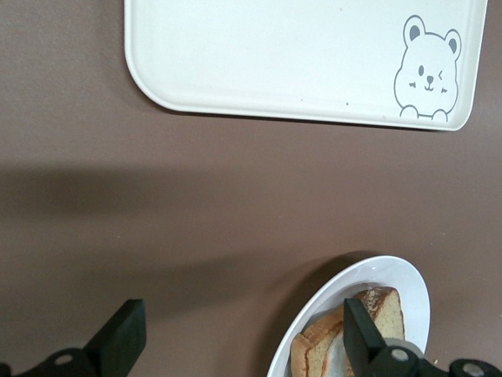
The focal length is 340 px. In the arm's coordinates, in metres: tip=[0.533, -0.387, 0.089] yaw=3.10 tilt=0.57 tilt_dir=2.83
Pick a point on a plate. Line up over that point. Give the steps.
Plate: at (368, 271)
Where the gripper would land: (183, 240)
Error right in the picture ≈ 0.169 m
Error up in the picture ≈ -0.064 m
Picture right, in the arm's axes = (cos(yaw), sin(yaw)) = (cos(3.10), sin(3.10)) = (-0.999, 0.042)
Picture up, in the arm's axes = (-sin(yaw), cos(yaw)) = (-0.042, -0.999)
Move = error right × picture right + error up × picture up = 0.169 × (-0.999, 0.042) + (-0.064) × (-0.042, -0.999) = (-0.166, 0.071) m
New position = tip + move = (0.533, -0.387) + (-0.166, 0.071) = (0.367, -0.316) m
Length of the move = √((-0.166)² + 0.071²) = 0.181 m
Lined up before the move (within 0.02 m)? 0.181 ≥ 0.02, so no
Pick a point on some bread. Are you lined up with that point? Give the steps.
Bread: at (381, 310)
Where the gripper would land: (183, 240)
Error right in the picture ≈ 0.148 m
Error up in the picture ≈ -0.080 m
Picture right, in the arm's axes = (cos(yaw), sin(yaw)) = (cos(3.10), sin(3.10)) = (-0.999, 0.042)
Picture up, in the arm's axes = (-sin(yaw), cos(yaw)) = (-0.042, -0.999)
Move = error right × picture right + error up × picture up = 0.148 × (-0.999, 0.042) + (-0.080) × (-0.042, -0.999) = (-0.144, 0.086) m
New position = tip + move = (0.533, -0.387) + (-0.144, 0.086) = (0.389, -0.301) m
Length of the move = √((-0.144)² + 0.086²) = 0.168 m
Lined up (within 0.02 m)? 0.168 ≥ 0.02, so no
